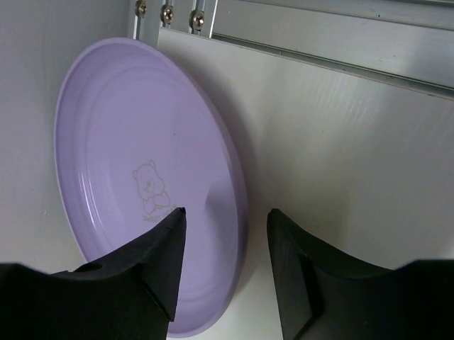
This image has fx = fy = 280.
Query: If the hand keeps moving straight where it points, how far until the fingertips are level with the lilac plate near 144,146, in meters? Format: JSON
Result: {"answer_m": 0.060}
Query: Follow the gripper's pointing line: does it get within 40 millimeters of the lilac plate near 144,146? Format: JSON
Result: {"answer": false}
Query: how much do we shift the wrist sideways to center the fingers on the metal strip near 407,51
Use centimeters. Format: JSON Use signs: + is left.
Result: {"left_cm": -7.1}
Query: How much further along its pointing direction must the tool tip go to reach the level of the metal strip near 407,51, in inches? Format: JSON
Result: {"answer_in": 0.9}
